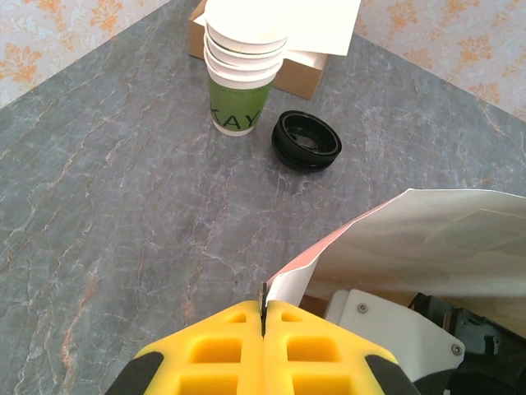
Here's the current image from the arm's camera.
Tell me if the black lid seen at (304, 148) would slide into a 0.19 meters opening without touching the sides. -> Yes
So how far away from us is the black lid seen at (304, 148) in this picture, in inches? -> Its depth is about 15.1 inches.
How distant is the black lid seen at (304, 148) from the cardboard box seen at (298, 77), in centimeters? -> Approximately 14.2 centimeters.
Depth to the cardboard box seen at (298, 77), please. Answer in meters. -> About 0.467 meters from the camera.
